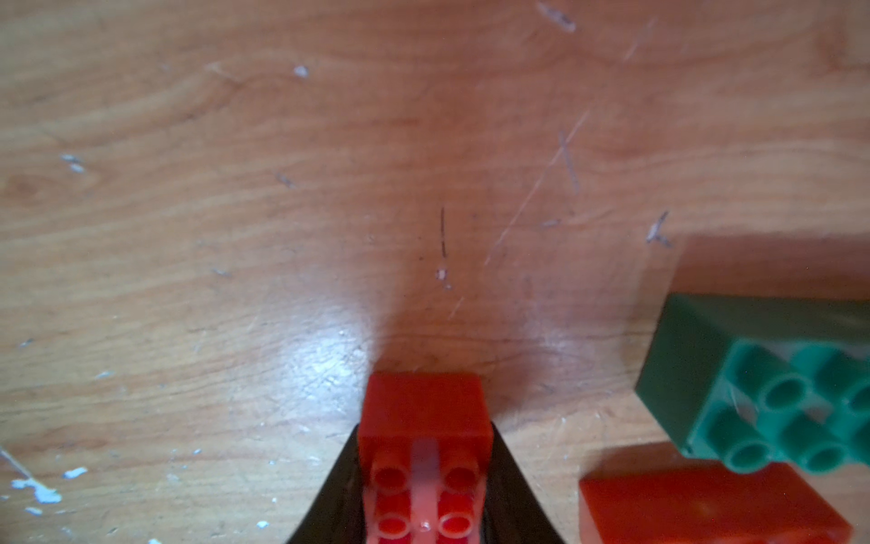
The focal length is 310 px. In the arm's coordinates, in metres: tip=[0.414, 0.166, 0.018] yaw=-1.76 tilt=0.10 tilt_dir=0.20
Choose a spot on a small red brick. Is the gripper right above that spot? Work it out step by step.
Small red brick: at (423, 410)
Going straight down, the gripper lands at: (428, 440)
Gap right in the picture ≈ -0.002 m
Gap up in the picture ≈ 0.021 m
Picture right, in the arm's axes = (cos(yaw), sin(yaw)) = (cos(-1.76), sin(-1.76)) = (-0.188, -0.982)
Picture up, in the arm's axes = (-sin(yaw), cos(yaw)) = (0.982, -0.188)
Move = gap right * picture right + gap up * picture up = -0.002 * (-0.188, -0.982) + 0.021 * (0.982, -0.188) = (0.021, -0.002) m
Target = tip + move = (0.414, 0.166) + (0.021, -0.002) = (0.435, 0.164) m
Distance to move = sqrt(0.021^2 + (-0.002)^2) = 0.021 m
Lined up (within 0.02 m)? 0.021 >= 0.02, so no
